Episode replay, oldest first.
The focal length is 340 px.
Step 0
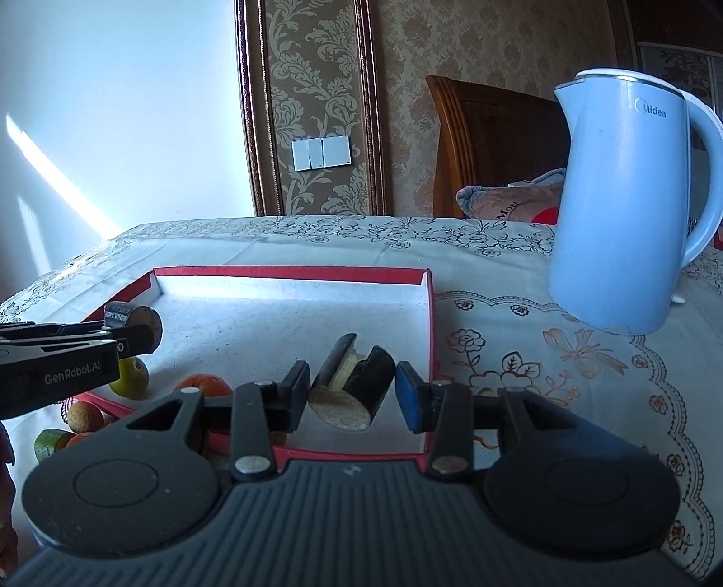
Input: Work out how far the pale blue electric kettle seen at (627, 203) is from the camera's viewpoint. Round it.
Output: 20 cm
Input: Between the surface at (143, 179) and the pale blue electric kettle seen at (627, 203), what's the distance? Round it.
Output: 105 cm
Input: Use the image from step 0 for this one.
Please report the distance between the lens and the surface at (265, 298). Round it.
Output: 33 cm
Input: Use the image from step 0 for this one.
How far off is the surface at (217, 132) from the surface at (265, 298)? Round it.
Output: 72 cm
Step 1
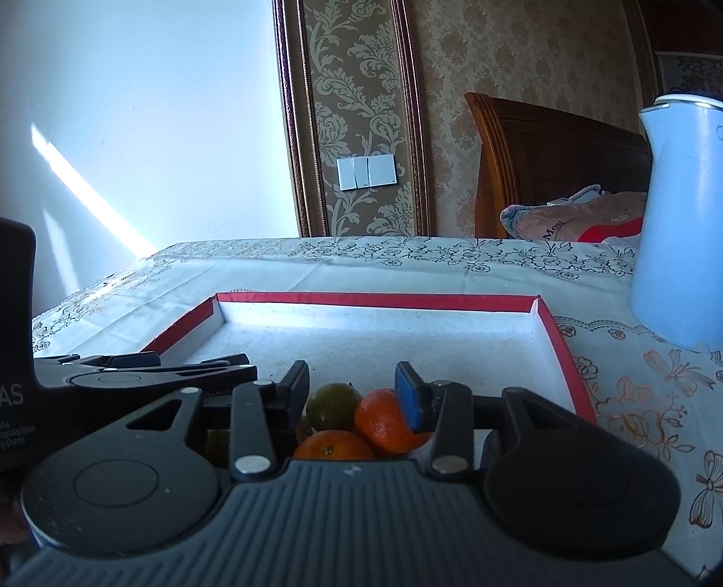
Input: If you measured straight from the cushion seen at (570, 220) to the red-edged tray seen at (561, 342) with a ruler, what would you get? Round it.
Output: 88 cm
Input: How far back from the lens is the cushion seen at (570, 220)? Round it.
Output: 86 cm
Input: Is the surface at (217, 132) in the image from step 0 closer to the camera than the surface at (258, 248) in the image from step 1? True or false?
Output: false
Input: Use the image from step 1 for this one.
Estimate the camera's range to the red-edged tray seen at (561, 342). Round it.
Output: 20 cm
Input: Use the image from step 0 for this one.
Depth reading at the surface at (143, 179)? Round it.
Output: 80 cm
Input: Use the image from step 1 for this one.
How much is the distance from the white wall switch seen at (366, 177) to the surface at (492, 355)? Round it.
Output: 77 cm
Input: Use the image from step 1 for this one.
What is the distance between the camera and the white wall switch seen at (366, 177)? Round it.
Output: 92 cm
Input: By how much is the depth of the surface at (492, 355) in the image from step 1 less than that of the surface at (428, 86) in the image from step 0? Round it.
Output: 79 cm
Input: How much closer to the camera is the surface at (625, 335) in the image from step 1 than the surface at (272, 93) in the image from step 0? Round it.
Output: 57 cm
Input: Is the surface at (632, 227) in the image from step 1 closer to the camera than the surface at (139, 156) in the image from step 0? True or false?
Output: false
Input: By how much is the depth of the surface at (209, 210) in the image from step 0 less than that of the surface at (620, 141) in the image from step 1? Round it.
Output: 43 cm
